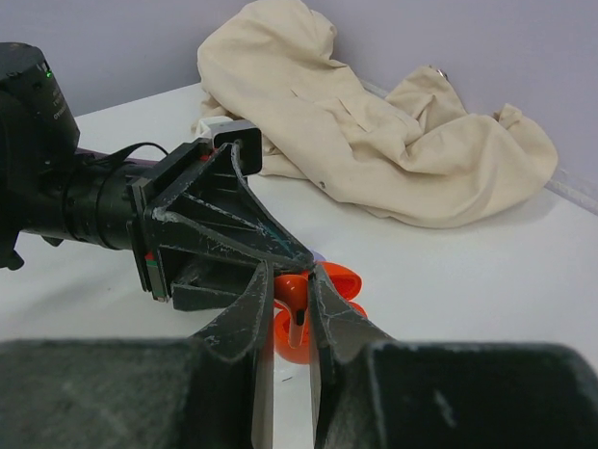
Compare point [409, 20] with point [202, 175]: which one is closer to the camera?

Point [202, 175]

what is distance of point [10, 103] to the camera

0.187 m

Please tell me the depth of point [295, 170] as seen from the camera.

0.480 m

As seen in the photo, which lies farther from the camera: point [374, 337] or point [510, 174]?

Point [510, 174]

